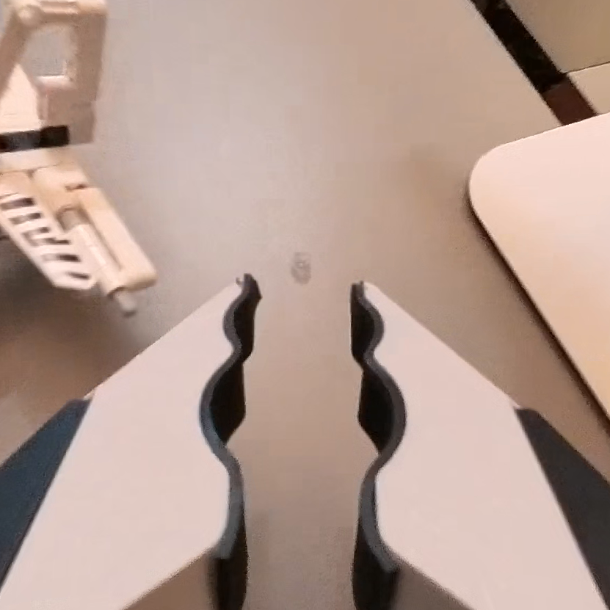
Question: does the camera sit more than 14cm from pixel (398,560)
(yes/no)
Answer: no

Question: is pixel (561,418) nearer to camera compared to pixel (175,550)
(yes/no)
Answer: no

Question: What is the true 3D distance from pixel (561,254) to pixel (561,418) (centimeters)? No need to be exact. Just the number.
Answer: 7

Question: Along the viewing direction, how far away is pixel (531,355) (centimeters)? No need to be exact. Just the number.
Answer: 22

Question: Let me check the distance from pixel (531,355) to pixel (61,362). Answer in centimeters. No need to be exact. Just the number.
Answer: 17

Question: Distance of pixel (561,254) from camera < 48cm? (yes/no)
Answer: yes

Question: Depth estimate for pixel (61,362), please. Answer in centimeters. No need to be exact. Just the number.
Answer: 20

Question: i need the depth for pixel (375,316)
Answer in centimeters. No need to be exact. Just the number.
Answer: 12

